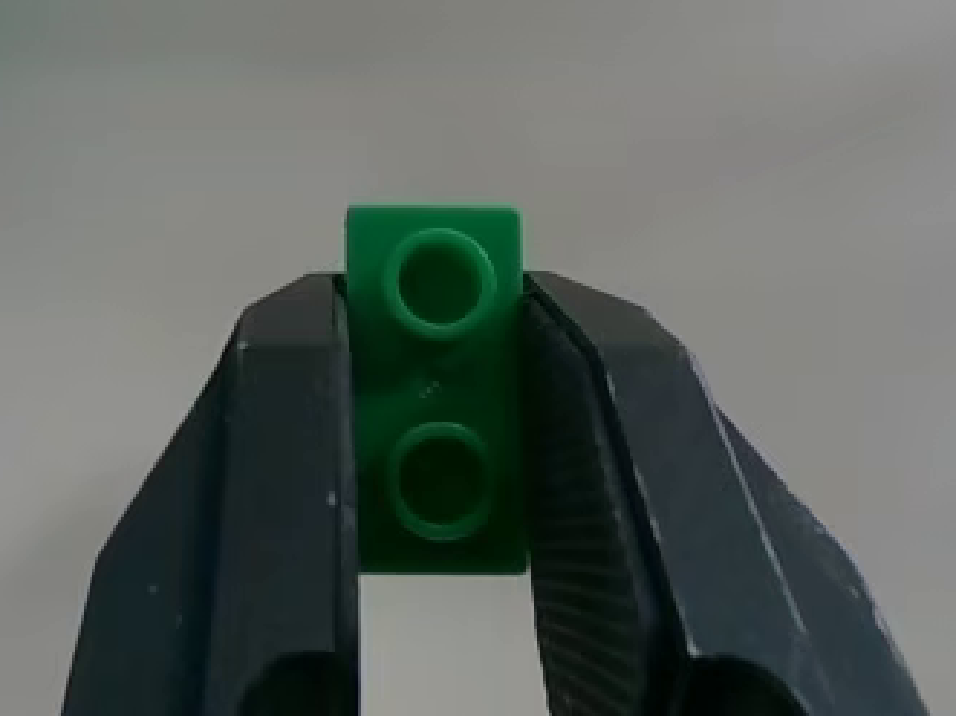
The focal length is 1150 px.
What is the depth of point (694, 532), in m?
0.063
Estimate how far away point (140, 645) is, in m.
0.061
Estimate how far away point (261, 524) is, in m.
0.065
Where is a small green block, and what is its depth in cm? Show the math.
Position in the image: (437, 391)
Edge pixels: (432, 207), (439, 574)
Size in pixels = sqrt((439 - 432)**2 + (574 - 207)**2) = 367 px
Physical size ~ 2.9 cm
Distance from the camera = focal length * physical size / size in pixels = 1150 * 2.9 / 367 = 9.1 cm
